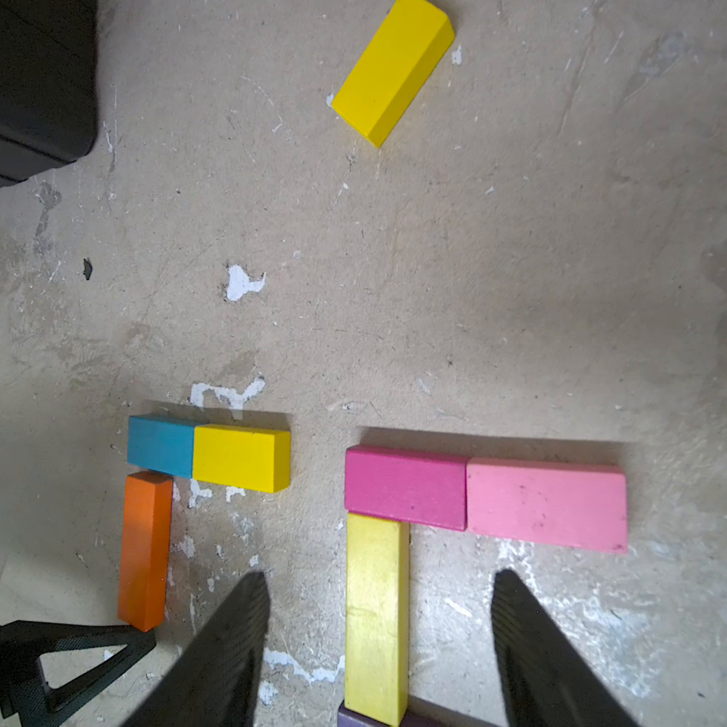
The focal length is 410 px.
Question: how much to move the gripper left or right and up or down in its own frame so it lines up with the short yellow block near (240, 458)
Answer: Move the gripper 7.7 cm to the left and 6.1 cm down.

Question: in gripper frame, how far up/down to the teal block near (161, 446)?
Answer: In the end effector's frame, the vertical correction needed to align with the teal block near (161, 446) is 7.2 cm down.

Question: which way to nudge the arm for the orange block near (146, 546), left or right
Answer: Left for the orange block near (146, 546).

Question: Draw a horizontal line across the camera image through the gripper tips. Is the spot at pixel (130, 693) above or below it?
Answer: The spot at pixel (130, 693) appears below the gripper tips in the camera image.

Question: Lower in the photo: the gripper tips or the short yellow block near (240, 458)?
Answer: In the photo, the gripper tips appear lower than the short yellow block near (240, 458).

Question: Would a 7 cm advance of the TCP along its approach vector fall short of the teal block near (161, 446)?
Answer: Yes

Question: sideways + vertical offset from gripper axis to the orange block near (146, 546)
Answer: Aligning the claw with the orange block near (146, 546) in the end effector's frame takes 14.7 cm to the left and 12.7 cm down.

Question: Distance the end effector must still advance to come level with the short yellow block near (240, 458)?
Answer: Approx. 12.0 cm.

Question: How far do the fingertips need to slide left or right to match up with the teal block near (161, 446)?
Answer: Best guess: 13.6 cm to the left.

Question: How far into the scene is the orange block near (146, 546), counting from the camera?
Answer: Approximately 26.1 cm.

